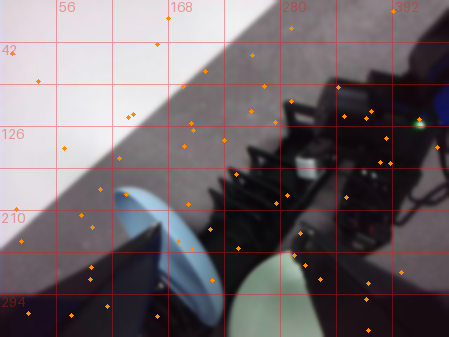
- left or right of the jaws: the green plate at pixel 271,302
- Right.
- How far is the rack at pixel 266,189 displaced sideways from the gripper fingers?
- Right 5.2 cm.
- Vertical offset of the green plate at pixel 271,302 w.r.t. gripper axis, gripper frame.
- Down 23.9 cm.
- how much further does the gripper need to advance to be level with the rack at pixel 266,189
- Roughly 29.3 cm.
